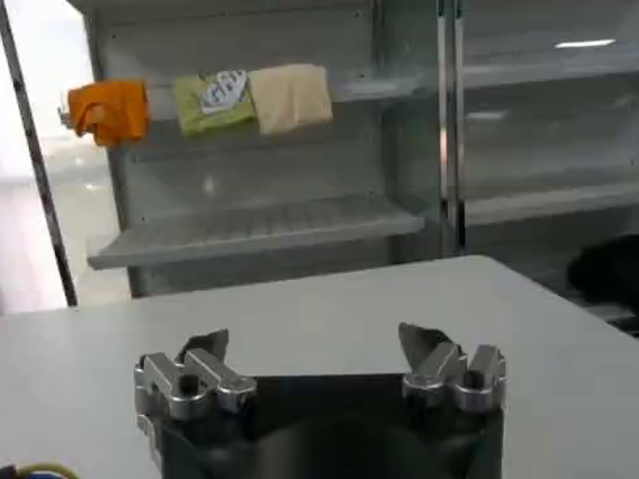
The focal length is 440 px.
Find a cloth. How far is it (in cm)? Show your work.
Location: (291, 94)
Edge pixels: (255, 104), (328, 90)
Size in pixels = √((328 − 255)² + (104 − 90)²) = 74 px
Physical size ≈ 18.7 cm
Distance from the camera = focal length × physical size / size in pixels = 440 × 18.7 / 74 = 111.2 cm
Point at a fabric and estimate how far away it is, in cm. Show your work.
Location: (215, 106)
Edge pixels: (177, 108), (249, 94)
Size in pixels = √((249 − 177)² + (108 − 94)²) = 73 px
Physical size ≈ 18.0 cm
Distance from the camera = focal length × physical size / size in pixels = 440 × 18.0 / 73 = 108.5 cm
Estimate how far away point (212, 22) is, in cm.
139.4
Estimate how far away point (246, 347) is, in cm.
45.5
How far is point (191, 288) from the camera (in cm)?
154.1
